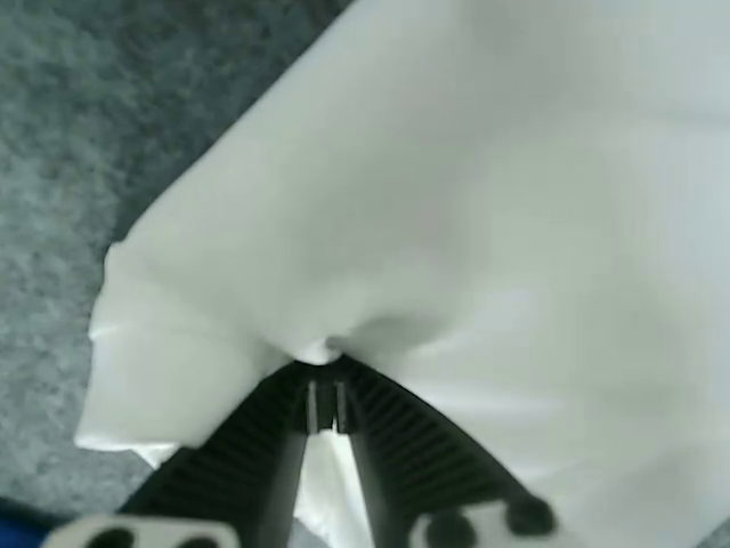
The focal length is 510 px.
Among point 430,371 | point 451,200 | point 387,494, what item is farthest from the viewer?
point 430,371

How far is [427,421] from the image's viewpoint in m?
0.116

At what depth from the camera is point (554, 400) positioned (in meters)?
0.176

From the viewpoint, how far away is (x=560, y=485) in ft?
0.630

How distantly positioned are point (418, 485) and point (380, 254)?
64mm

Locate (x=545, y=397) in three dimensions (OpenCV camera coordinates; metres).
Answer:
(0.062, 0.042, 0.175)

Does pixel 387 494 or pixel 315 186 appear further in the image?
pixel 315 186

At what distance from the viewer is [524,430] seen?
0.592 ft

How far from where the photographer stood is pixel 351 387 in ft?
0.433

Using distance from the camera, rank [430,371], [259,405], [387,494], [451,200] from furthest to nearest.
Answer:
1. [430,371]
2. [451,200]
3. [259,405]
4. [387,494]

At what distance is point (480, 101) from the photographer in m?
0.133

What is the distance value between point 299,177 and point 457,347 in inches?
2.87

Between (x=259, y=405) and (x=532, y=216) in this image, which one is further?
(x=532, y=216)

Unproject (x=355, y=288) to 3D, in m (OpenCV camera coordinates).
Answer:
(-0.002, 0.004, 0.146)

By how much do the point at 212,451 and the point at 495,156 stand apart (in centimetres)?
10.1

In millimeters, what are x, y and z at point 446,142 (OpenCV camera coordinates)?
(22, -35, 136)

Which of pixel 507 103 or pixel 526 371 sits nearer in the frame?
pixel 507 103

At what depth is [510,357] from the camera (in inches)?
6.55

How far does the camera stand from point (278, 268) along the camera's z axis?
0.141 meters

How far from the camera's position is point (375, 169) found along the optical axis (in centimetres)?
13.6

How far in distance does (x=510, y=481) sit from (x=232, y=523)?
51 millimetres

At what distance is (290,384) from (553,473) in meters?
0.115

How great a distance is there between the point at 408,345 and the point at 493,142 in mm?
64
